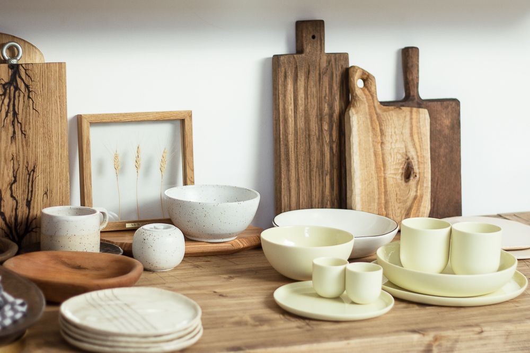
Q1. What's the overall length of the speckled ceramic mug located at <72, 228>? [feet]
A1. 0.4 ft

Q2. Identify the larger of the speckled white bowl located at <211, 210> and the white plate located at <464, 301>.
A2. the white plate

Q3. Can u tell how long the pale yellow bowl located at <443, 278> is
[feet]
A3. 0.7 ft

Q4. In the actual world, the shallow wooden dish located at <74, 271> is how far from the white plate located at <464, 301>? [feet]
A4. 2.2 ft

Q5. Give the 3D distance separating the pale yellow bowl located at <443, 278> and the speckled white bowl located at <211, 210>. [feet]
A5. 1.6 ft

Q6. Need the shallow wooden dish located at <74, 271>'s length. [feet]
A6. 0.8 ft

